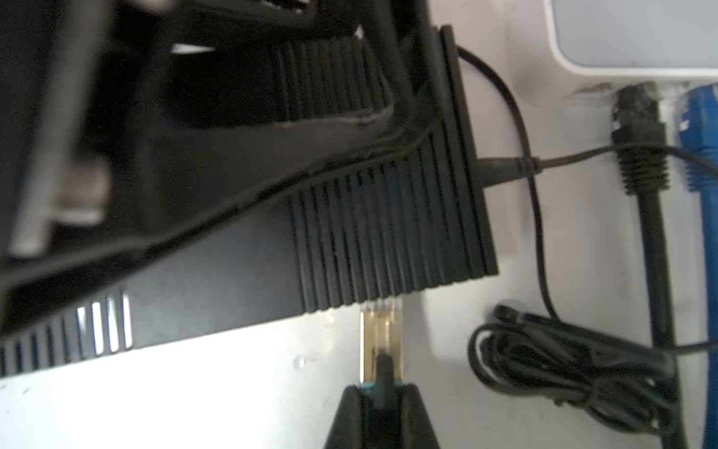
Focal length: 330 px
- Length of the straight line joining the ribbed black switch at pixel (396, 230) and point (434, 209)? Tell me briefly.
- The Euclidean distance from the ribbed black switch at pixel (396, 230) to point (434, 209) measures 11 millimeters.
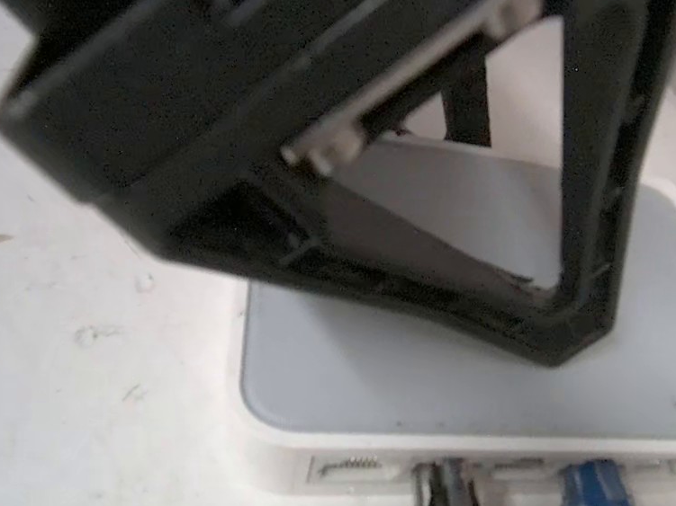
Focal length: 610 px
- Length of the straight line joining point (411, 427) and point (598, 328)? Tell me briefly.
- The Euclidean distance from point (411, 427) to point (598, 328) measures 38 millimeters.
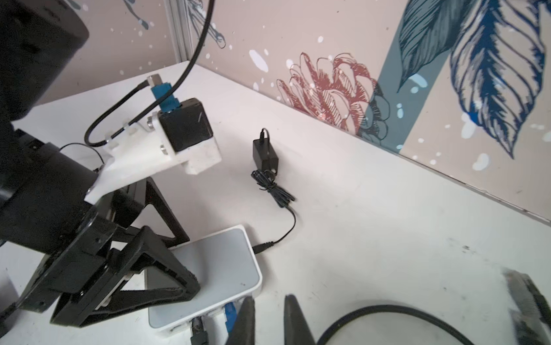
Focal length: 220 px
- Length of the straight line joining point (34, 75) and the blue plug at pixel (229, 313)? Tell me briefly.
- The Euclidean distance from point (34, 75) to the blue plug at pixel (229, 313) measures 199 millimeters.
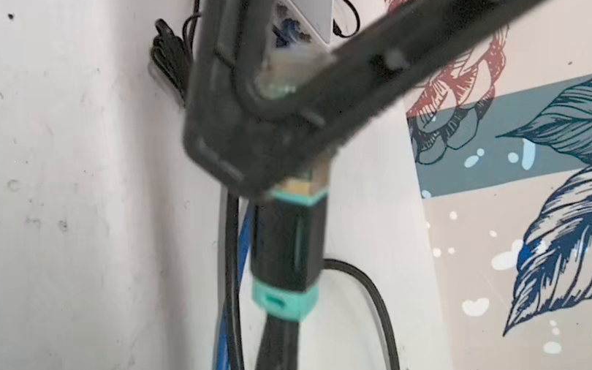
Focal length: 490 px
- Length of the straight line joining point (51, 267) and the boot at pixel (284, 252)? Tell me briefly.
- The Euclidean distance from point (51, 267) to the boot at pixel (284, 252) measures 113 millimeters.
